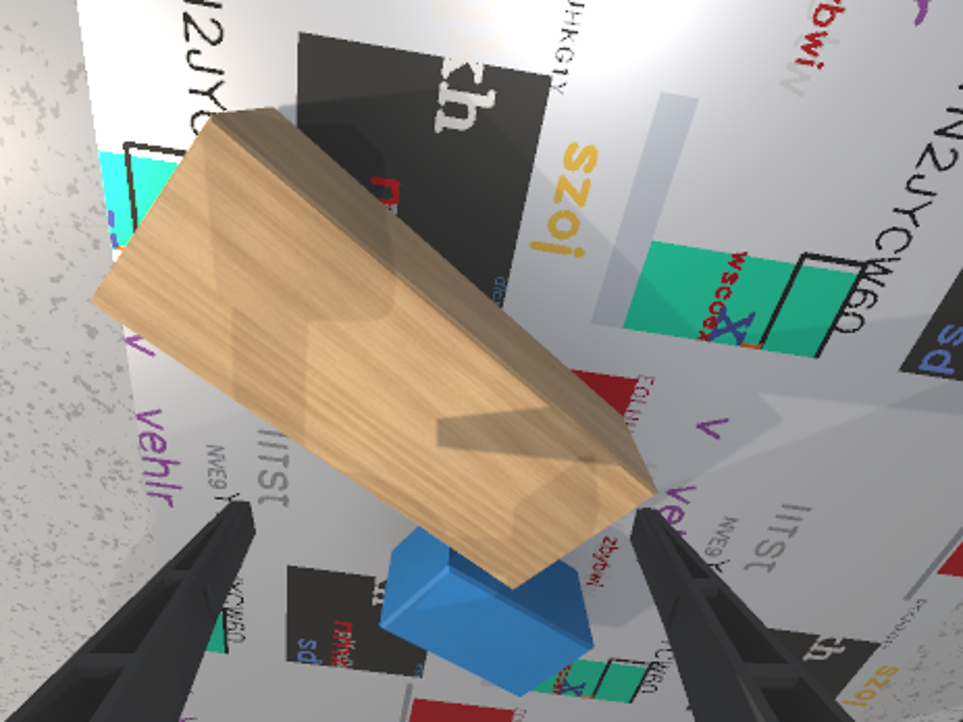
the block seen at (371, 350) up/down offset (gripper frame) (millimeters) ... up 25
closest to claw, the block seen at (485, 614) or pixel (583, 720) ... block seen at (485, 614)
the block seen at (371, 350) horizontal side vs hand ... left
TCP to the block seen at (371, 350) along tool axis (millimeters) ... 28
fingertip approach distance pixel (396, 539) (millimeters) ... 65
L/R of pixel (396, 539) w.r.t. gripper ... left
